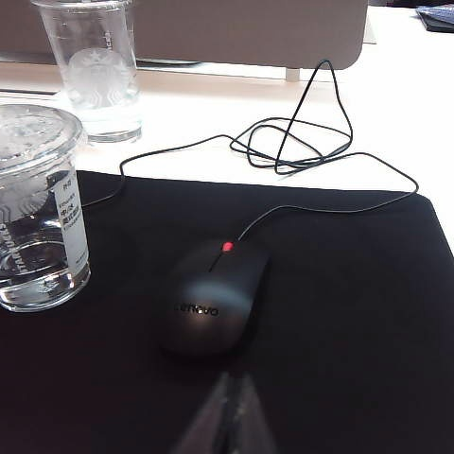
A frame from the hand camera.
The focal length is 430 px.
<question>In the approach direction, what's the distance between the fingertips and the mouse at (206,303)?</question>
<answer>Depth-wise, along the approach, the mouse at (206,303) lies in front of the fingers by 123 millimeters.</answer>
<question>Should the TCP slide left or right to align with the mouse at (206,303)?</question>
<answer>With respect to the fingers, the mouse at (206,303) is located on the left.</answer>
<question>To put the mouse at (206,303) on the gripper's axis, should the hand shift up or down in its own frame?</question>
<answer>For pointing at the mouse at (206,303), the required vertical shift in the gripper's frame is down.</answer>
